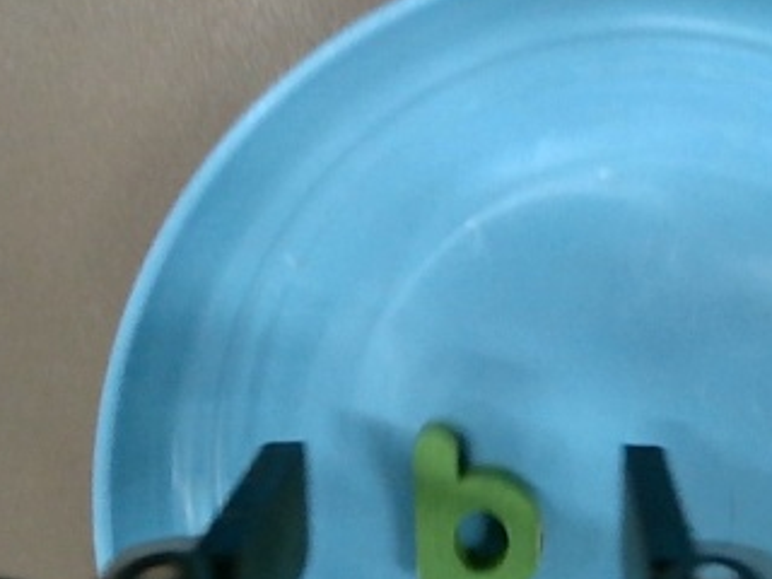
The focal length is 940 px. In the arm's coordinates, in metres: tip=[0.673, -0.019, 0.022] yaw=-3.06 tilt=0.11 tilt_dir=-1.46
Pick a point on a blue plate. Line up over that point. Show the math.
Blue plate: at (751, 189)
Spot straight below the gripper: (465, 500)
Offset right in the picture ≈ 0.056 m
Offset up in the picture ≈ 0.059 m
Picture right, in the arm's axes = (cos(yaw), sin(yaw)) = (cos(-3.06), sin(-3.06)) = (-0.997, -0.082)
Picture up, in the arm's axes = (-sin(yaw), cos(yaw)) = (0.082, -0.997)
Move = offset right * picture right + offset up * picture up = 0.056 * (-0.997, -0.082) + 0.059 * (0.082, -0.997) = (-0.051, -0.063) m
New position = tip + move = (0.673, -0.019) + (-0.051, -0.063) = (0.622, -0.082) m
Distance to move = sqrt((-0.051)^2 + (-0.063)^2) = 0.081 m
Lined up before moving (within 0.02 m)? 0.081 >= 0.02, so no
